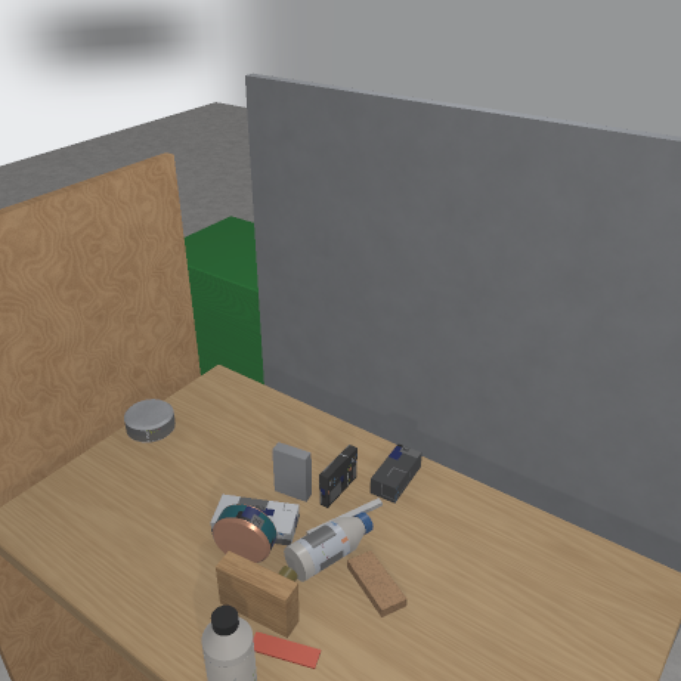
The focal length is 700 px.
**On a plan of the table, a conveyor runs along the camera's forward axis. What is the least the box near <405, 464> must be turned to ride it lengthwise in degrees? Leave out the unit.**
29

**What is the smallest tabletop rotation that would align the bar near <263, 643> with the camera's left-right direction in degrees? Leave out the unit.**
16

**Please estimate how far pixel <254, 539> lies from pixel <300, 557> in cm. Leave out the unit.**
6.6

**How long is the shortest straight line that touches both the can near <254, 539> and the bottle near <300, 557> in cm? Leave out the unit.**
1.6

